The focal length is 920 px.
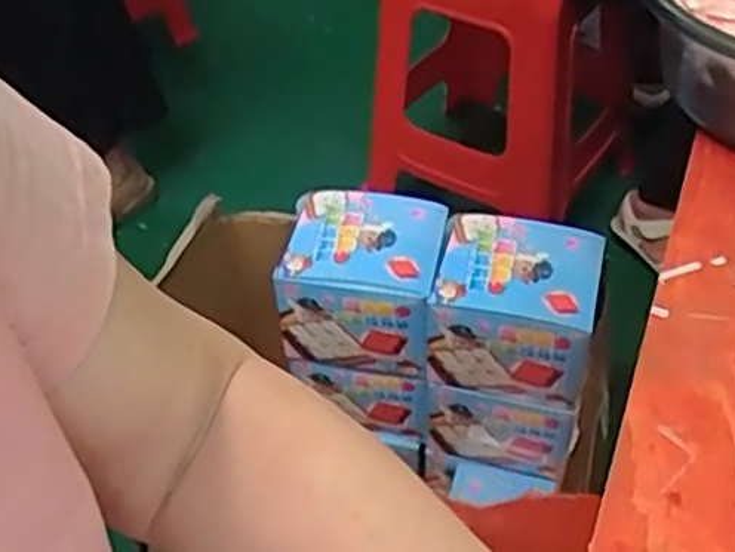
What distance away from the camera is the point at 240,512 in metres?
0.335

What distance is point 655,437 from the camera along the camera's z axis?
0.482 meters

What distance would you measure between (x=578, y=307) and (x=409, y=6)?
0.609 metres

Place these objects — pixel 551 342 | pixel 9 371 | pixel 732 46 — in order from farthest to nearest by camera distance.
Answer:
pixel 551 342
pixel 732 46
pixel 9 371

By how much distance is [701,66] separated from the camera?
0.609m

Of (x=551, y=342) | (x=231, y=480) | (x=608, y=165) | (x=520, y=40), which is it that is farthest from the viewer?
(x=608, y=165)

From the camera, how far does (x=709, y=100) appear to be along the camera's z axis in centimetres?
63.2

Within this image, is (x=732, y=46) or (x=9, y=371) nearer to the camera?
(x=9, y=371)

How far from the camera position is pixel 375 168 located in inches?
62.27

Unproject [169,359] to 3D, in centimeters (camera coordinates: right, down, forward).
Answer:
(-7.5, 3.2, 35.5)

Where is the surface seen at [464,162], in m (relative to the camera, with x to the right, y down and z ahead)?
(0.151, -0.177, 1.437)

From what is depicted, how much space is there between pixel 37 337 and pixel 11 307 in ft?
0.044

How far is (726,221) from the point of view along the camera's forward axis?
1.978 feet

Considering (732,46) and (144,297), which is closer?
(144,297)

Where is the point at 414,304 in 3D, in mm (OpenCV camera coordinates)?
(48, 30, 945)

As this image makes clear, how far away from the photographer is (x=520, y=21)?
4.153ft

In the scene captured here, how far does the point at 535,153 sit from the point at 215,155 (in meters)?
0.985

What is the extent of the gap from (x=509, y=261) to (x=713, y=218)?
0.359m

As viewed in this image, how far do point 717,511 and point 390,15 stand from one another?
41.21 inches

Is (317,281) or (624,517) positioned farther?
(317,281)

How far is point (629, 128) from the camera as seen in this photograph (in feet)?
5.241

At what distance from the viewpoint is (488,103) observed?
176.0 centimetres

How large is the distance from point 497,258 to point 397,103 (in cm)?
57.9
